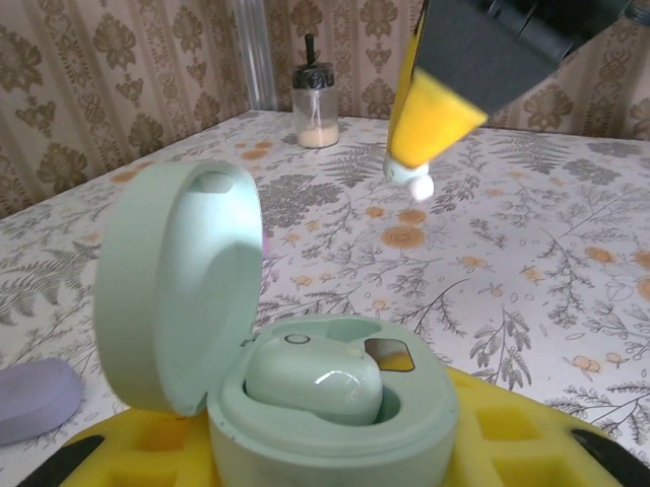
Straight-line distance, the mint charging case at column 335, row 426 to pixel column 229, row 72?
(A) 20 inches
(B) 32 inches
(B) 32 inches
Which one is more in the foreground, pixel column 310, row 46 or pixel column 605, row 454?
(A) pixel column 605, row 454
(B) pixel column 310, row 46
(A) pixel column 605, row 454
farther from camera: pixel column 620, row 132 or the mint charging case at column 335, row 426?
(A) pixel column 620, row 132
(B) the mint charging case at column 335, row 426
(A) pixel column 620, row 132
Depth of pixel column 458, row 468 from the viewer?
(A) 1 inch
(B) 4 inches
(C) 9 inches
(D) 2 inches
(D) 2 inches
